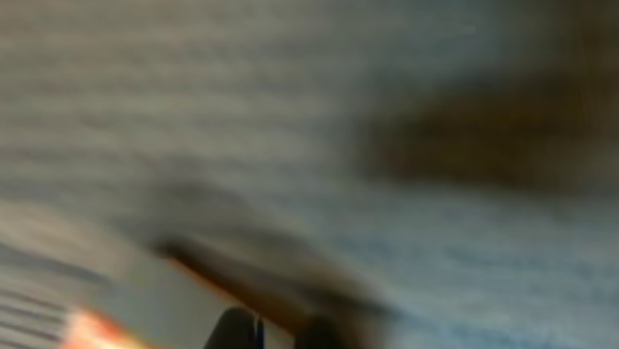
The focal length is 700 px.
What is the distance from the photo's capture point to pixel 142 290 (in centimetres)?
14.3

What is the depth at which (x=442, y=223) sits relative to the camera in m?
0.12

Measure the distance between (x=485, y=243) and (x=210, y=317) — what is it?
5.5cm

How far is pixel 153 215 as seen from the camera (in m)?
0.14

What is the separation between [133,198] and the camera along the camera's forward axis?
0.461 feet

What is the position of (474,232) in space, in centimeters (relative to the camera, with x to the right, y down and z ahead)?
(2.8, 0.9, 11.9)

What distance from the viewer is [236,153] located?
5.10 inches

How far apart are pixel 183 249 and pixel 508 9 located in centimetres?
7.7

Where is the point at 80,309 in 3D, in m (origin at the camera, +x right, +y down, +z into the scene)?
(-0.050, 0.029, 0.154)

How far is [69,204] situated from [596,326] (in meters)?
0.10

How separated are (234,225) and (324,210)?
1.9 centimetres

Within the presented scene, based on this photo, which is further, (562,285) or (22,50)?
(22,50)

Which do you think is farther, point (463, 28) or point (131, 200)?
point (131, 200)

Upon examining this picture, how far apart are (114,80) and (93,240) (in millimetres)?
36

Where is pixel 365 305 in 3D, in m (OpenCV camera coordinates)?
(0.010, 0.023, 0.130)

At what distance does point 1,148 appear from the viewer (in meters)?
0.15

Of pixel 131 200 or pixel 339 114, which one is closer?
pixel 339 114

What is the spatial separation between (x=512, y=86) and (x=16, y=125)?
10.1 cm

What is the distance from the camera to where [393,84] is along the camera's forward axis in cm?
11.6

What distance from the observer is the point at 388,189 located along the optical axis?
0.400ft

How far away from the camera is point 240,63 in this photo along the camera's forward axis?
0.406 ft
